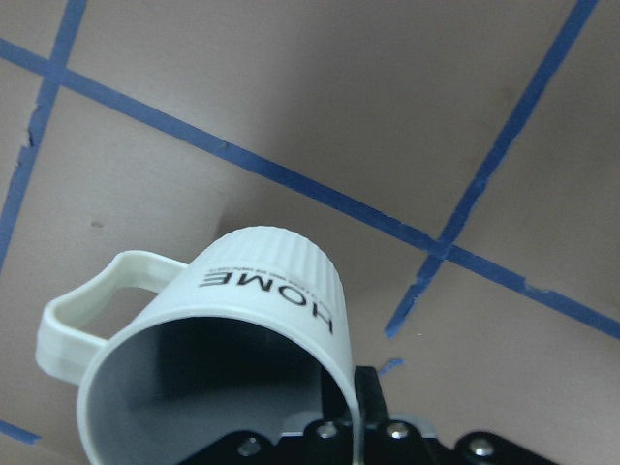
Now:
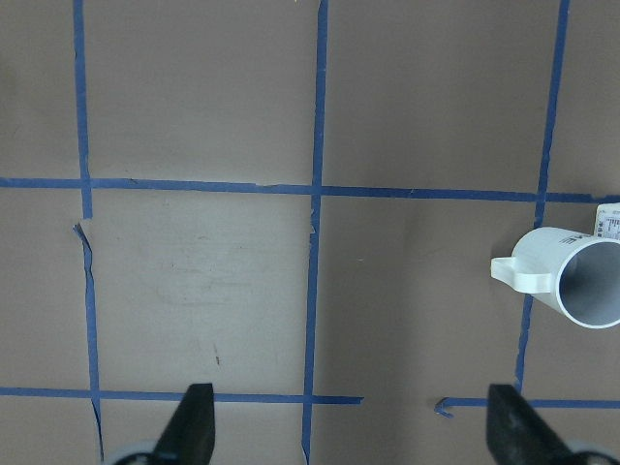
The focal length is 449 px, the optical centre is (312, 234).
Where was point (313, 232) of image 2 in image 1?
[27, 144]
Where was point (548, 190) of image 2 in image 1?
[458, 242]
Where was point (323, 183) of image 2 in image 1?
[66, 63]
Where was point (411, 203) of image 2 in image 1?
[213, 166]
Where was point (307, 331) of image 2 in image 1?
out of view
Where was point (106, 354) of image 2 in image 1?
out of view
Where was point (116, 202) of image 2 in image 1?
out of view
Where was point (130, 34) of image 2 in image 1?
out of view
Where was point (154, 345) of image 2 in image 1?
out of view
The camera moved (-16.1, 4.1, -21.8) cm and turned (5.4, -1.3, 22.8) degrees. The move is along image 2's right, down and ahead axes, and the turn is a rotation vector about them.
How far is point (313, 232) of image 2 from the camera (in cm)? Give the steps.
Match in image 1: (27, 144)
Lens distortion: small
Corrected for the turn = (27, 144) rotated by (-5.4, 1.3, -22.8) degrees = (37, 300)
Shift in x = 37 − 313 = -276 px
Pixels from centre = 37 − 312 = -275 px
Depth = (focal length × move right − pixels from centre × move ahead) / shift = (449 × (-16.1) − (-275) × (-21.8)) / (-276) = (-7228.9 − 5995) / (-276) = -13223.9 / (-276) = 47.9 cm
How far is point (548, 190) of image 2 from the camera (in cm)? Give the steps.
Match in image 1: (458, 242)
Lens distortion: small
Corrected for the turn = (458, 242) rotated by (-5.4, 1.3, -22.8) degrees = (469, 224)
Shift in x = 469 − 548 = -79 px
Pixels from centre = 469 − 312 = 157 px
Depth = (focal length × move right − pixels from centre × move ahead) / shift = (449 × (-16.1) − 157 × (-21.8)) / (-79) = (-7228.9 − (-3422.6)) / (-79) = -3806.3 / (-79) = 48.2 cm
